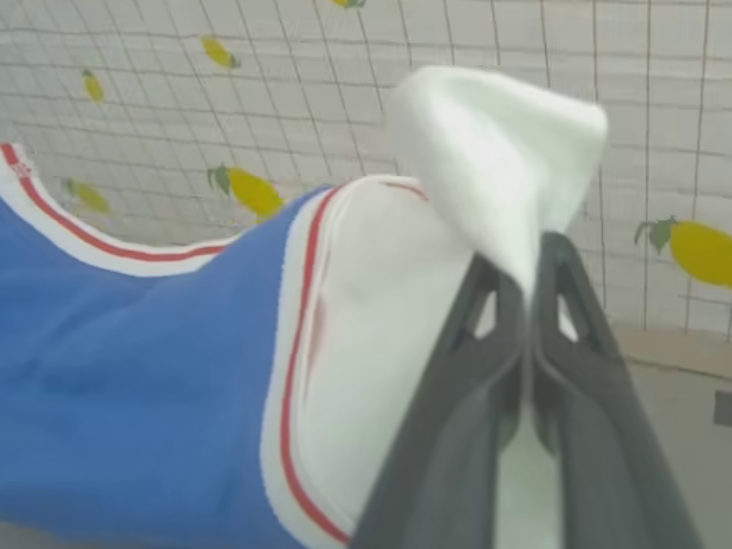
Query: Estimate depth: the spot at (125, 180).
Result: 108.9 centimetres
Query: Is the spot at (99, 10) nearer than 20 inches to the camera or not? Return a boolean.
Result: False
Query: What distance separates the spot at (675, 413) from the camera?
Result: 78.7 centimetres
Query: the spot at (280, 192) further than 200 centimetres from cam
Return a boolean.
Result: False
